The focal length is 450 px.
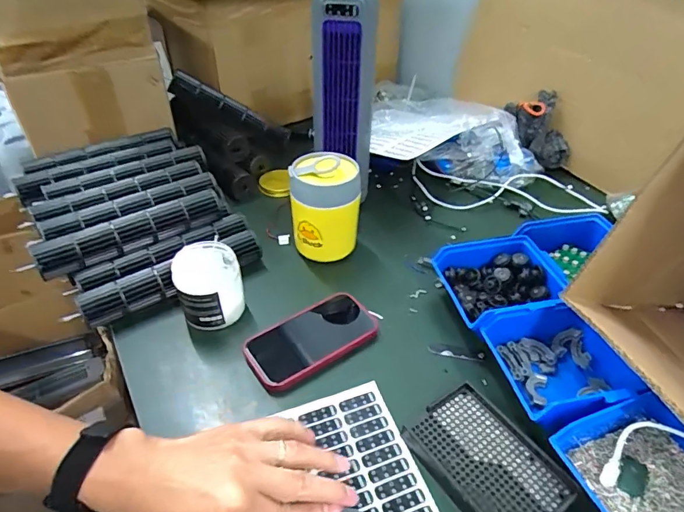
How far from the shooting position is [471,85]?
3.466ft

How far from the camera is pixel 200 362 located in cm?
51.8

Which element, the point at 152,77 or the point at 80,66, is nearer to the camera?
the point at 80,66

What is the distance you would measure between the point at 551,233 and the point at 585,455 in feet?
1.036

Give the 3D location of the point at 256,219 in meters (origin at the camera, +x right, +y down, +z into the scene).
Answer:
(-0.136, -0.058, 0.714)

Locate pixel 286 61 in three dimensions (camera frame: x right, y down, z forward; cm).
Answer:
(-12.8, -44.8, 103.2)

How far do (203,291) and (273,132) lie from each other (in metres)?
0.514

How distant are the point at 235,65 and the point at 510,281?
71.6cm

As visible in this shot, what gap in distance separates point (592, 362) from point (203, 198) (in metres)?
0.529

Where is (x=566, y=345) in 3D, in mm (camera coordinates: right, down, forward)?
(261, 104, 523)

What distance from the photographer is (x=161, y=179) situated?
2.198 ft

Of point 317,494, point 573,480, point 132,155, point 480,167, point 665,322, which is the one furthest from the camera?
point 480,167

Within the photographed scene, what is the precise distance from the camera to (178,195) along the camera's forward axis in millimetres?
643

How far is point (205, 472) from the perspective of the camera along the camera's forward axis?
32.4 centimetres

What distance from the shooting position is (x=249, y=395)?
0.478 meters

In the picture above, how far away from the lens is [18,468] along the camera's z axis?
33.1 centimetres

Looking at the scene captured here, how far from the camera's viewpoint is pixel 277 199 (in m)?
0.774

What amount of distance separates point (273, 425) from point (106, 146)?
0.567m

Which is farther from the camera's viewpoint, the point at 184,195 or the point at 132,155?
the point at 132,155

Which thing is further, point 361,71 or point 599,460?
point 361,71

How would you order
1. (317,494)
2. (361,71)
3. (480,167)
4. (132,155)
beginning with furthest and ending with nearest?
1. (480,167)
2. (132,155)
3. (361,71)
4. (317,494)

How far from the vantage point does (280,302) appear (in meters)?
0.594

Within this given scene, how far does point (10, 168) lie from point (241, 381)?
1.017 m
